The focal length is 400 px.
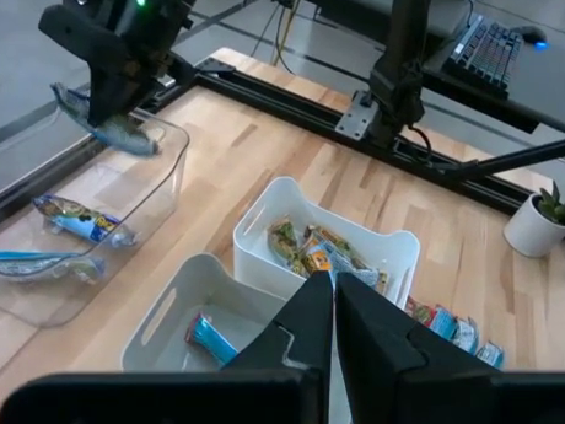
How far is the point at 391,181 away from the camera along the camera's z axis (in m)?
0.675

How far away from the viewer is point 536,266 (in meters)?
0.595

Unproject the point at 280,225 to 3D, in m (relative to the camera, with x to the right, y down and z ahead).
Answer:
(-0.002, 0.018, 0.518)

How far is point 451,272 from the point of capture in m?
0.553

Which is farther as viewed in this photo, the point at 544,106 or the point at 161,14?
the point at 544,106

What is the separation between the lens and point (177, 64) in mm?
445

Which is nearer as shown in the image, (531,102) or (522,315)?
(522,315)

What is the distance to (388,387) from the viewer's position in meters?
0.061

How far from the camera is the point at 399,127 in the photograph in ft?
2.241

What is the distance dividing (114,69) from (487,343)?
492mm

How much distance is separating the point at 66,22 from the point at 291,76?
58.2 centimetres

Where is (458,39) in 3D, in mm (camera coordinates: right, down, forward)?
(432, -421, 960)

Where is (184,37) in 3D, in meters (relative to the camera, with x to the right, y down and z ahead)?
(-0.670, -1.201, 2.776)

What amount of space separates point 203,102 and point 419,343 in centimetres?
71.6

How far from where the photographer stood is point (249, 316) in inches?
16.81

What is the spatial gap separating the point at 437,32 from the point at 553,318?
640 mm

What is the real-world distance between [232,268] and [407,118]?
15.42 inches

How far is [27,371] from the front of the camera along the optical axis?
1.198 feet

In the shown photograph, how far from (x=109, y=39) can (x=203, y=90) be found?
431 mm

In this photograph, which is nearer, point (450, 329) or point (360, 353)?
point (360, 353)

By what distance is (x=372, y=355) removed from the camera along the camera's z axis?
0.069 m

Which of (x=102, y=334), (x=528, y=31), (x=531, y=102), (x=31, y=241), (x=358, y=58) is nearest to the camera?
(x=102, y=334)

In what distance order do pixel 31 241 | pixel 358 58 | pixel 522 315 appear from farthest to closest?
1. pixel 358 58
2. pixel 522 315
3. pixel 31 241
